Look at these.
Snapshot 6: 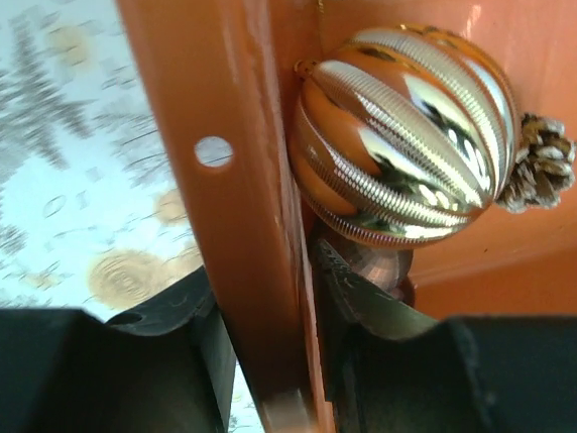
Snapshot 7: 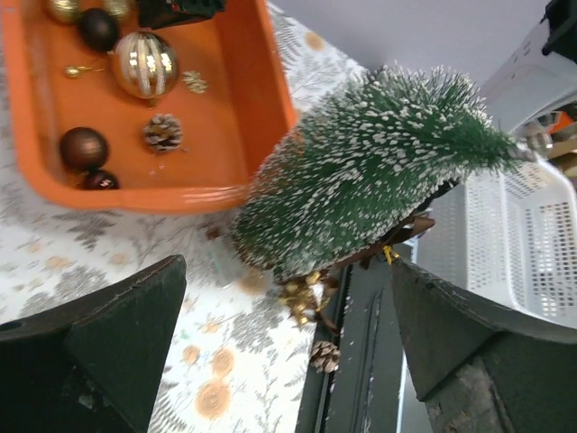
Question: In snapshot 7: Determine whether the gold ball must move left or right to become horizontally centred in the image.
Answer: Right

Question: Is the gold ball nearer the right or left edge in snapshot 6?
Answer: Right

